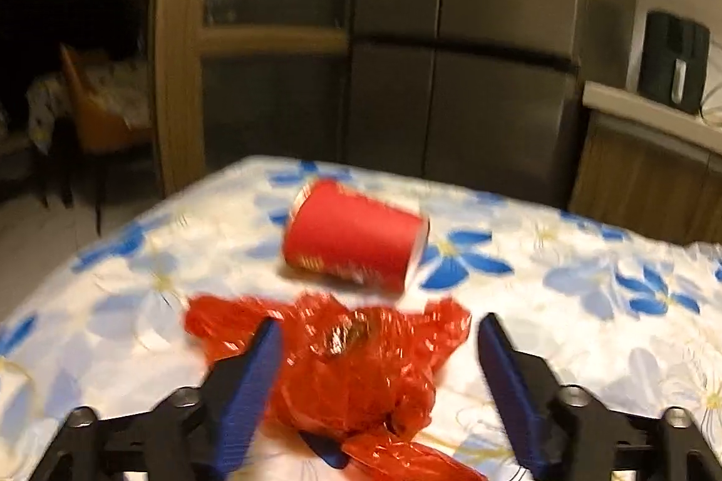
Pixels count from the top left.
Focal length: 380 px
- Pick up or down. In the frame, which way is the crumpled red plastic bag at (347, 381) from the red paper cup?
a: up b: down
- b
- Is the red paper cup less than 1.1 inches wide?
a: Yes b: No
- b
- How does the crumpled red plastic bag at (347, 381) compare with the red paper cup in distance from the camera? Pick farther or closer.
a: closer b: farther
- a
